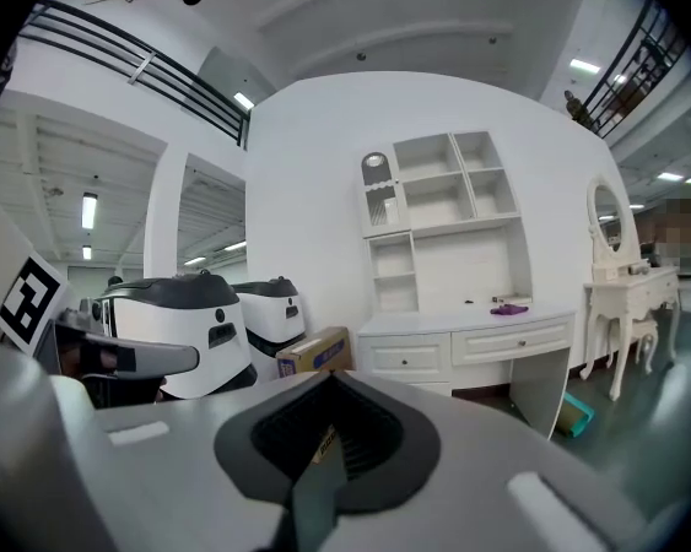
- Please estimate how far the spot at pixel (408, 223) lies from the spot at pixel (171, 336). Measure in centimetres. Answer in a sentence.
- Measured in 3D, the distance from the spot at pixel (408, 223) to the spot at pixel (171, 336) is 120.6 cm.
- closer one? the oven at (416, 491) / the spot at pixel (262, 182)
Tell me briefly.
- No oven in view, so I can't say.
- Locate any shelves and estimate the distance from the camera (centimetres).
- (440, 196), 121.4 cm
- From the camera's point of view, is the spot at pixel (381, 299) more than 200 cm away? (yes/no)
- No
